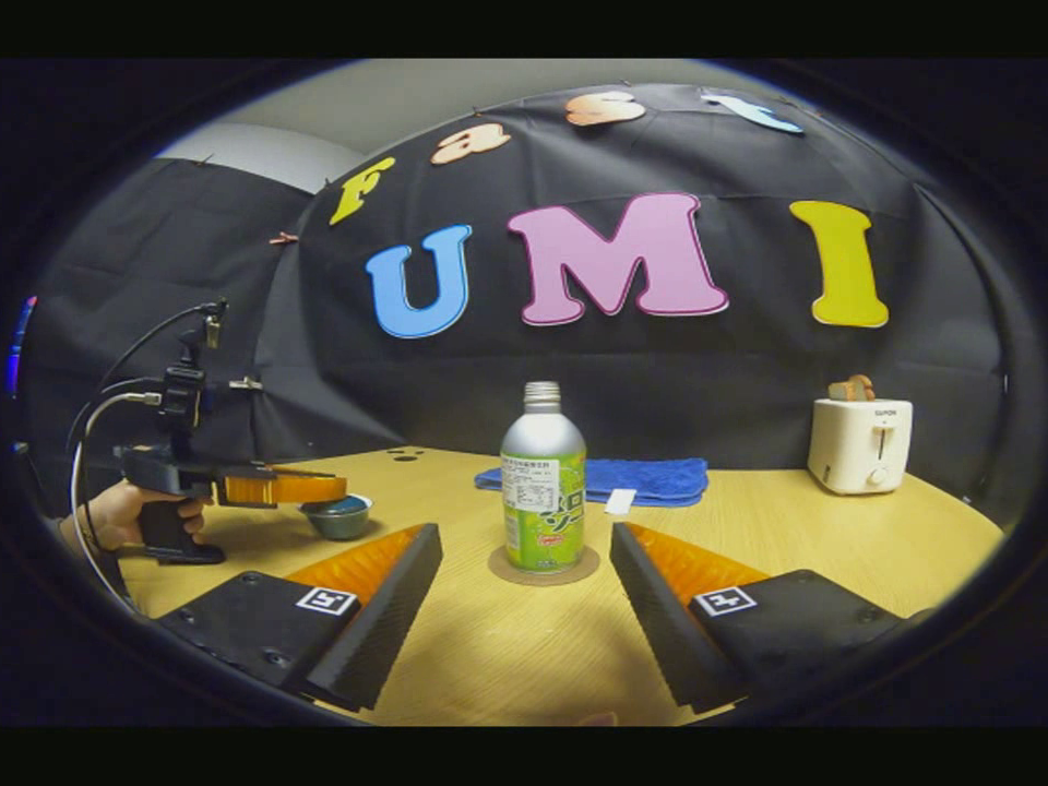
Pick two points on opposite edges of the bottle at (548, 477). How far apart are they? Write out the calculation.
Actual span ≈ 5.9 cm
Edges: (502, 477), (584, 477)
Span in the image = 584 − 502 = 82 px
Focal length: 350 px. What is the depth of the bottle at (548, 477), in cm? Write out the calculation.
Distance = focal length × actual span / span in the image = 350 × 5.9 / 82 = 25.2 cm
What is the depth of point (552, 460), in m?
0.236
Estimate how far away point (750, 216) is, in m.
0.461
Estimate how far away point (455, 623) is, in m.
0.180
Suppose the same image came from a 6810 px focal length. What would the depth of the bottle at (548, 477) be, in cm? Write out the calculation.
Distance = focal length × actual span / span in the image = 6810 × 5.9 / 82 = 490.0 cm
